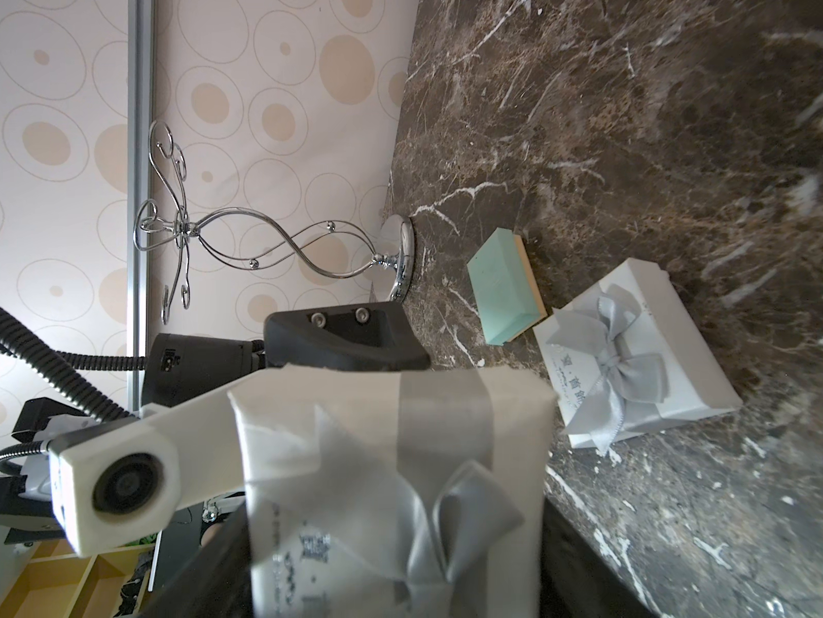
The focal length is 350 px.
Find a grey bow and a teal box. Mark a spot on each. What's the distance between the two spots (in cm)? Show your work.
Grey bow: pixel (417, 544), depth ≈ 7.1 cm
Teal box: pixel (503, 284), depth ≈ 28.2 cm
Offset across the image ≈ 10.6 cm
Depth offset = 28.2 - 7.1 = 21.1 cm
Distance = sqrt(offset across the image^2 + depth offset^2) = sqrt(10.6^2 + 21.1^2) = 23.6 cm
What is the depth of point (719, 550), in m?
0.164
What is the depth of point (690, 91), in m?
0.192
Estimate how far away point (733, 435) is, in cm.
16.3
